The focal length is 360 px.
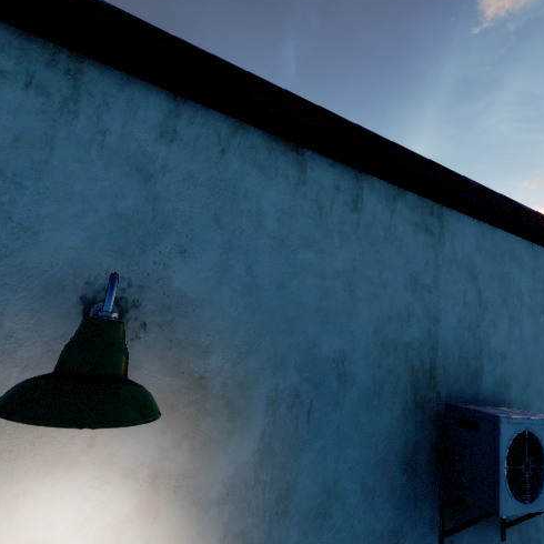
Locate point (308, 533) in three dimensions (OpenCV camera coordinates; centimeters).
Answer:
(20, 141, 192)

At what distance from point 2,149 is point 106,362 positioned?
1.13m

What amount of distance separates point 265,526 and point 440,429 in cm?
135

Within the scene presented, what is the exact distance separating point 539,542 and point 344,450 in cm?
206

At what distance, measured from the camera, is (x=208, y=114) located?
1.97 m

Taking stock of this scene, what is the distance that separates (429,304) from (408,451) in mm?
987

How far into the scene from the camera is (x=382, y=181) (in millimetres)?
2477

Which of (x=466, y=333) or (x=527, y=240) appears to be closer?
(x=466, y=333)

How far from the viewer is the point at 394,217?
2487 mm

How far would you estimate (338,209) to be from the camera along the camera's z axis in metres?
2.28

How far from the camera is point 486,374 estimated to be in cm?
270

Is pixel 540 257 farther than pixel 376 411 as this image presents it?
Yes

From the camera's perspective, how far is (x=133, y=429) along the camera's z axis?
1628 millimetres

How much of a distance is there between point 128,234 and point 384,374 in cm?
174

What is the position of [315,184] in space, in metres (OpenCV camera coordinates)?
(0.28, -0.55, 2.23)

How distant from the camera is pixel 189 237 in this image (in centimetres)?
184

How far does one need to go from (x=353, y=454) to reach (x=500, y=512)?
0.86 metres

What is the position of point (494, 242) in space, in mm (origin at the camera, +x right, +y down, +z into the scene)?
(1888, -253, 2953)

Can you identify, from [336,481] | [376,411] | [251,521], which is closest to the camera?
[251,521]

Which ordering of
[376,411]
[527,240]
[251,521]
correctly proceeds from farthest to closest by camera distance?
[527,240], [376,411], [251,521]

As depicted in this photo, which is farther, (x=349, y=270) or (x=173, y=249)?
(x=349, y=270)

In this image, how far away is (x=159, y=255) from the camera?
5.80ft

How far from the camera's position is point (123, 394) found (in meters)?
1.04
